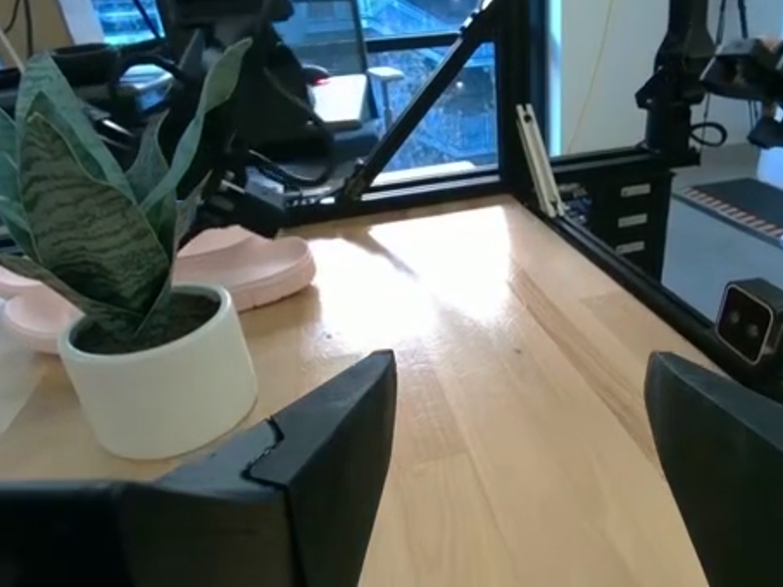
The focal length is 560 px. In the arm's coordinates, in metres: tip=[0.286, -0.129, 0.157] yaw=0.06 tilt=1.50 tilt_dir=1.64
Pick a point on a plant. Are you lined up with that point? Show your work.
Plant: at (95, 216)
Where the gripper would land if it went straight down: below the image
Offset right in the image ~ -0.191 m
Offset up in the image ~ 0.162 m
Image right, in the arm's axes = (cos(yaw), sin(yaw)) = (cos(0.06), sin(0.06)) = (0.998, 0.060)
Image up, in the arm's axes = (-sin(yaw), cos(yaw)) = (-0.060, 0.998)
Move = offset right * image right + offset up * image up = -0.191 * (0.998, 0.060) + 0.162 * (-0.060, 0.998) = (-0.200, 0.150) m
Goal = tip + move = (0.286, -0.129) + (-0.200, 0.150) = (0.086, 0.021) m
Length of the move = sqrt((-0.200)**2 + 0.150**2) = 0.250 m
Lined up (within 0.02 m)? 0.250 >= 0.02, so no
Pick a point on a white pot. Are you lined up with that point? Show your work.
White pot: at (164, 396)
Where the gripper would land if it went straight down: below the image
Offset right in the image ~ -0.194 m
Offset up in the image ~ 0.175 m
Image right, in the arm's axes = (cos(yaw), sin(yaw)) = (cos(0.06), sin(0.06)) = (0.998, 0.060)
Image up, in the arm's axes = (-sin(yaw), cos(yaw)) = (-0.060, 0.998)
Move = offset right * image right + offset up * image up = -0.194 * (0.998, 0.060) + 0.175 * (-0.060, 0.998) = (-0.204, 0.163) m
Goal = tip + move = (0.286, -0.129) + (-0.204, 0.163) = (0.082, 0.034) m
Length of the move = sqrt((-0.204)**2 + 0.163**2) = 0.261 m
Lined up (within 0.02 m)? 0.261 >= 0.02, so no
